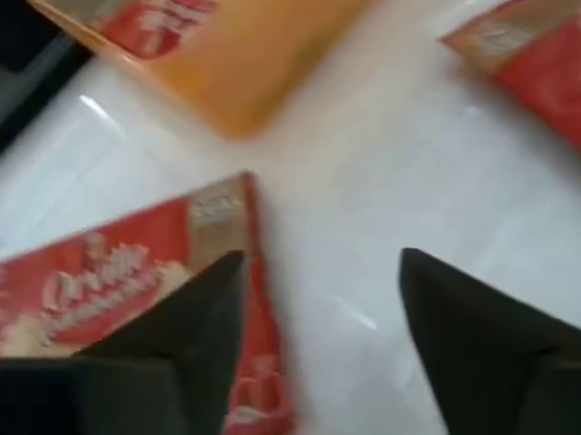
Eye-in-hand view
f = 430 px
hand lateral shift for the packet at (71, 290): Left: 4 in.
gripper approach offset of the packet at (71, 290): 3 in.
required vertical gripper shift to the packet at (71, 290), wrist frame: Down: 2 in.
